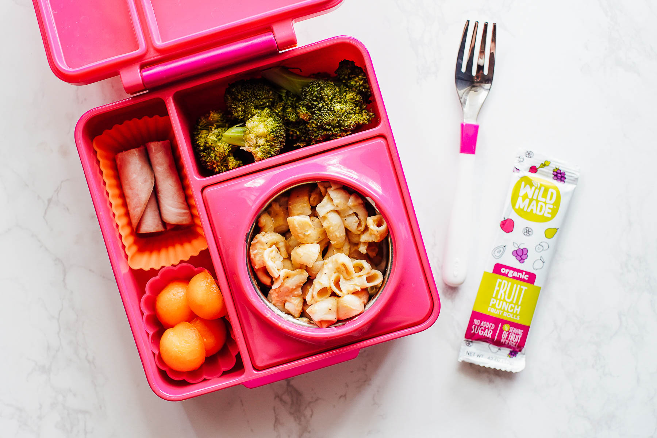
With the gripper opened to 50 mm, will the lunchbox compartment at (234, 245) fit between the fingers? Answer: No.
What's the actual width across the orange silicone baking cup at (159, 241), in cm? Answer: Around 5.7 cm across.
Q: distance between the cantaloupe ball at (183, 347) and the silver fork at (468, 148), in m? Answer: I get 0.244 m.
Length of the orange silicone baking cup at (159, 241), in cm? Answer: It measures roughly 10.6 cm.
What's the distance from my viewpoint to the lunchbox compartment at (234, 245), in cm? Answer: The depth is 38.4 cm.
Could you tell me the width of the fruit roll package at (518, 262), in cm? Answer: I'd put it at 4.5 cm.
